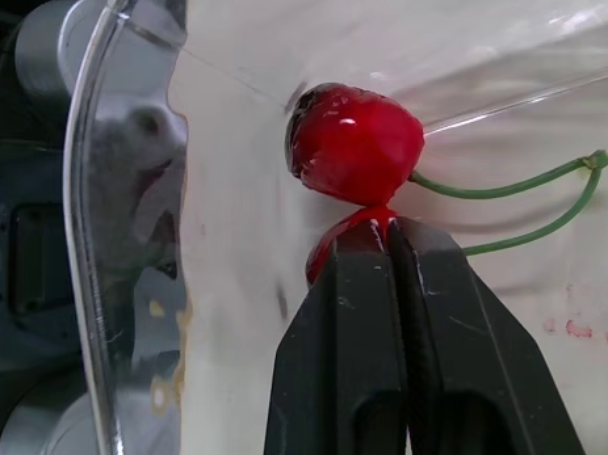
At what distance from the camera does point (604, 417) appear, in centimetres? 11.1
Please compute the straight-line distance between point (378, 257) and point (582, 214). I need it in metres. 0.061
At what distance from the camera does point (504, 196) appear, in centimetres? 11.7
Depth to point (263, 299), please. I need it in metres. 0.139
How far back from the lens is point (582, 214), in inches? 4.4
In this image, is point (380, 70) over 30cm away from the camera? no
